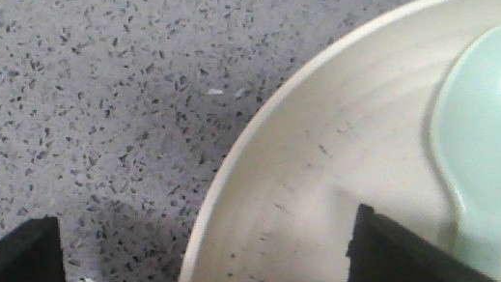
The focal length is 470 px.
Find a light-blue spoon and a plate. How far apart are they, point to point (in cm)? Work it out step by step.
Light-blue spoon: pixel (470, 120), depth: about 13.8 cm
Plate: pixel (335, 143), depth: about 14.8 cm
Gap across the image: about 3.6 cm
Depth gap = 14.8 - 13.8 = 1.0 cm
Total distance = sqrt(gap across the image^2 + depth gap^2) = sqrt(3.6^2 + 1.0^2) = 3.7 cm
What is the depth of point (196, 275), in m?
0.14
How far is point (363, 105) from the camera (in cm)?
14.5
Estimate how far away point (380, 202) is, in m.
0.14
